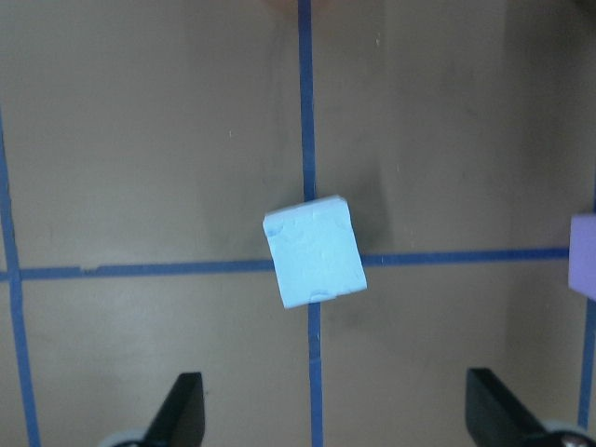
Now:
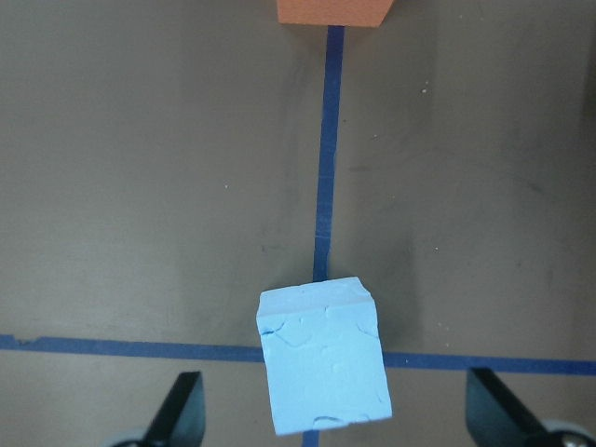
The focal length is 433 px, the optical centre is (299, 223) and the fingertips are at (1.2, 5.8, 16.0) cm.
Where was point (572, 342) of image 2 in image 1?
[511, 234]
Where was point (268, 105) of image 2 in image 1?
[257, 65]
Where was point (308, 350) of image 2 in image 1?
[302, 244]
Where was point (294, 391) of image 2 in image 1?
[295, 274]
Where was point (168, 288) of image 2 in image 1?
[193, 218]
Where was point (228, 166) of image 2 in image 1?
[230, 118]
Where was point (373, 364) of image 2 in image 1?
[350, 250]
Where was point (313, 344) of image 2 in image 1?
[306, 239]
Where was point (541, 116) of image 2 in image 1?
[472, 54]
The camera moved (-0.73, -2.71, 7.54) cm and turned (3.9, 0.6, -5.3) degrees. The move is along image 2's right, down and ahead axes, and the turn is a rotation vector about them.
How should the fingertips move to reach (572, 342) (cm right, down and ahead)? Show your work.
In image 1: (511, 234)
Lens distortion: small
Corrected for the turn = (511, 234) rotated by (-3.9, -0.6, 5.3) degrees = (503, 283)
Disparity in x = 503 - 572 = -69 px
Pixels from centre = 503 - 299 = 204 px
Depth = (focal length * move right - pixels from centre * move ahead) / disparity = (433 * (-0.73) - 204 * 7.54) / (-69) = (-316.09 - 1538.16) / (-69) = -1854.25 / (-69) = 26.9 cm
Right of the camera = (x - centre x) * depth / focal length = (572 - 299) * 26.9 / 433 = 17.0 cm
Down from the camera = (y - centre y) * depth / focal length = (342 - 223) * 26.9 / 433 = 7.4 cm
Offset = (right, down, depth) - fingertips = (17.0, 7.4, 26.9) - (1.2, 5.8, 16.0) = (15.8, 1.6, 10.9) cm
Would closing now pinch that exact spot? no
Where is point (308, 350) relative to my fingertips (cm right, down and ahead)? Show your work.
In image 1: (302, 244)
Lens distortion: small
Corrected for the turn = (302, 244) rotated by (-3.9, -0.6, 5.3) degrees = (294, 274)
Disparity in y = 274 - 350 = -76 px
Pixels from centre = 274 - 223 = 51 px
Depth = (focal length * move down - pixels from centre * move ahead) / disparity = (433 * (-2.71) - 51 * 7.54) / (-76) = (-1173.43 - 384.54) / (-76) = -1557.97 / (-76) = 20.5 cm
Right of the camera = (x - centre x) * depth / focal length = (308 - 299) * 20.5 / 433 = 0.4 cm
Down from the camera = (y - centre y) * depth / focal length = (350 - 223) * 20.5 / 433 = 6.0 cm
Offset = (right, down, depth) - fingertips = (0.4, 6.0, 20.5) - (1.2, 5.8, 16.0) = (-0.8, 0.2, 4.5) cm
Would closing now pinch that exact spot? no
